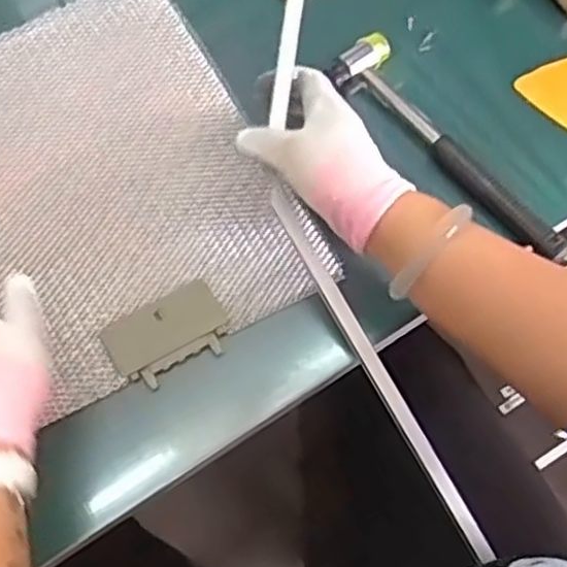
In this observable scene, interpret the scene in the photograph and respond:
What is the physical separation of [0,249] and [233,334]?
0.190 m

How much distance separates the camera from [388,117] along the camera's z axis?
2.050ft

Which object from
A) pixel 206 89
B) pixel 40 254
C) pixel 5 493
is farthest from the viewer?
pixel 206 89

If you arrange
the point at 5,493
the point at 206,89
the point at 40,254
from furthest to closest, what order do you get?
the point at 206,89
the point at 40,254
the point at 5,493

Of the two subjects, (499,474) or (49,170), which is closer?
(49,170)

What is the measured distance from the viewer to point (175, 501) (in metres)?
1.191

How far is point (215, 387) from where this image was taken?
52.9 centimetres

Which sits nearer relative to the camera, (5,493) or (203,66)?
(5,493)

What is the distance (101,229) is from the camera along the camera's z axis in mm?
570

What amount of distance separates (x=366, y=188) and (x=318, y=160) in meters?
0.036

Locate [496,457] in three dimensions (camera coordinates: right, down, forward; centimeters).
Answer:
(19.4, 15.9, 66.6)

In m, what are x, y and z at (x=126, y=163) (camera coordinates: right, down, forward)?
(-0.126, -0.094, 0.597)

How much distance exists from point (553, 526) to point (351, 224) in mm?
358

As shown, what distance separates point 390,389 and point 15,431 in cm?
25.3

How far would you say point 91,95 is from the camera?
0.625 m

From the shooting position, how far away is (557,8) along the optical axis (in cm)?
67.9

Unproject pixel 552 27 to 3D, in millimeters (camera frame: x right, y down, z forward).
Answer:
(243, -230, 691)

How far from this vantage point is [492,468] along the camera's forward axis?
658mm

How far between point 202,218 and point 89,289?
10.2 cm

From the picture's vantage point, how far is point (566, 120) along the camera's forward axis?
626 millimetres

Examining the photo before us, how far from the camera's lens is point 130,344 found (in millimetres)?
527

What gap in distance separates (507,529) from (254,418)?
0.272 m

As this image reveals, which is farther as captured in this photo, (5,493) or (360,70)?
(360,70)
